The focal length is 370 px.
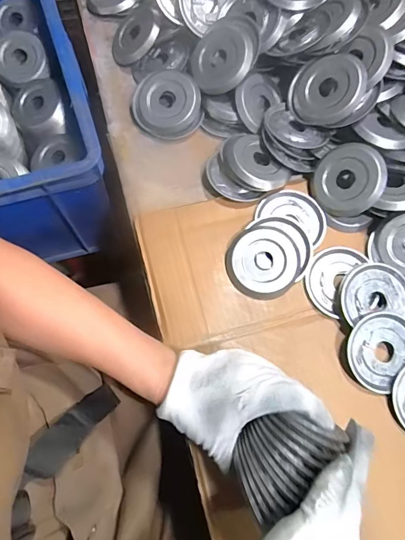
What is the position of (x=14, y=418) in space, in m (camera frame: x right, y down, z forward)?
(-0.131, 0.103, 0.258)

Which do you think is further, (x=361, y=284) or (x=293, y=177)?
(x=293, y=177)

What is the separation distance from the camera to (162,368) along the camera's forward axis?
0.346 meters

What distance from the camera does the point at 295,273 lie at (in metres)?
0.438

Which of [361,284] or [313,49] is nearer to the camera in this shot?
[361,284]

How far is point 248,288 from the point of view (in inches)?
17.26

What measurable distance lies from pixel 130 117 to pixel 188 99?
8.6 centimetres

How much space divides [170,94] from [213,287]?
270mm

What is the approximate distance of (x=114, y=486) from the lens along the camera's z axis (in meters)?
0.440

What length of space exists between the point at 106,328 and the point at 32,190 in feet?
0.736

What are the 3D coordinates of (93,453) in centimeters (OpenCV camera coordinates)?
(-12.3, 20.7, 41.8)

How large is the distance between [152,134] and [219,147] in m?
0.094

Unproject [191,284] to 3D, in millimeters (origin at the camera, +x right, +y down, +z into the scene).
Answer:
(-13, 17, 445)

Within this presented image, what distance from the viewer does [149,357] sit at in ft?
1.134

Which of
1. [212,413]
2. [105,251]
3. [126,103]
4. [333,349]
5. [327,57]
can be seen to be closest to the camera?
[212,413]

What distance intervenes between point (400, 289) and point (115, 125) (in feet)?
1.382

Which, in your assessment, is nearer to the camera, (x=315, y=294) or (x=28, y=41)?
(x=315, y=294)

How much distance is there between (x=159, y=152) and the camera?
508 millimetres

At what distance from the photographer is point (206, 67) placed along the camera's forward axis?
19.60 inches

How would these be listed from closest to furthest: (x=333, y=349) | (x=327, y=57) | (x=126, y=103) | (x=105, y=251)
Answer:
(x=333, y=349), (x=327, y=57), (x=126, y=103), (x=105, y=251)

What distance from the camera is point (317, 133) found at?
0.486 m

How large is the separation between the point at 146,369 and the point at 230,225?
212 millimetres

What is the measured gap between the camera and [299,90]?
0.492m
